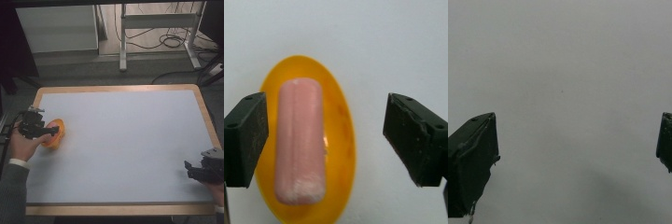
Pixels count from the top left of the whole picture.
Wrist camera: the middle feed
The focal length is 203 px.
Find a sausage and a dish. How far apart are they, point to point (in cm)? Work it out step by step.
Sausage: pixel (299, 142), depth ≈ 12.4 cm
Dish: pixel (340, 140), depth ≈ 15.8 cm
Difference across the image ≈ 3.0 cm
Depth difference = 15.8 − 12.4 = 3.4 cm
Straight-line distance = √(difference across the image² + depth difference²) = √(3.0² + 3.4²) = 4.5 cm
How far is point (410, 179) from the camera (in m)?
0.19
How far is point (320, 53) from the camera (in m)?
0.23
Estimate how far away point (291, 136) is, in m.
0.13
